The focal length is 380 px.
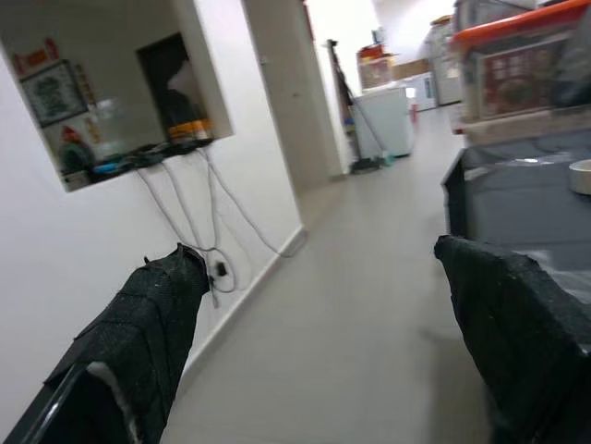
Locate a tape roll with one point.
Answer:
(580,177)

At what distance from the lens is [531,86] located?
107.0cm

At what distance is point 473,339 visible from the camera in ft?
0.284

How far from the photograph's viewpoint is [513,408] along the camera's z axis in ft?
0.234

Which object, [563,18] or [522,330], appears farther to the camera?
[563,18]

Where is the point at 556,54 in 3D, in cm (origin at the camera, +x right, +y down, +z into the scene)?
(69.9, -46.2, 102.1)

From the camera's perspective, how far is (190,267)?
0.306ft

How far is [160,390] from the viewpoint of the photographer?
0.245 feet

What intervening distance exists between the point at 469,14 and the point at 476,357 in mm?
1468

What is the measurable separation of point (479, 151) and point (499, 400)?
857 millimetres

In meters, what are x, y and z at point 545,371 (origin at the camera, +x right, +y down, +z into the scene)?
(0.041, 0.025, 0.063)

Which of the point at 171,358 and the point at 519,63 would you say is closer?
the point at 171,358

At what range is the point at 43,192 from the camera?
0.908m

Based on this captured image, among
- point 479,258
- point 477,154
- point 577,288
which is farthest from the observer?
point 477,154

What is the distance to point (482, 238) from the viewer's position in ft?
1.571

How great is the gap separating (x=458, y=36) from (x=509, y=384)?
127.3cm

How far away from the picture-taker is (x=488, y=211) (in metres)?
0.545

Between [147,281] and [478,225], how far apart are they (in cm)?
51.9
